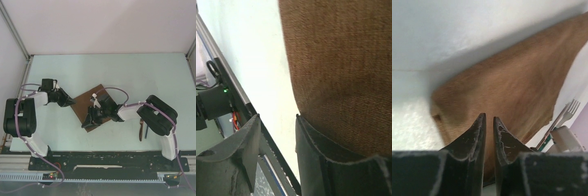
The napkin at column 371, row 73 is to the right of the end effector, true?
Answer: yes
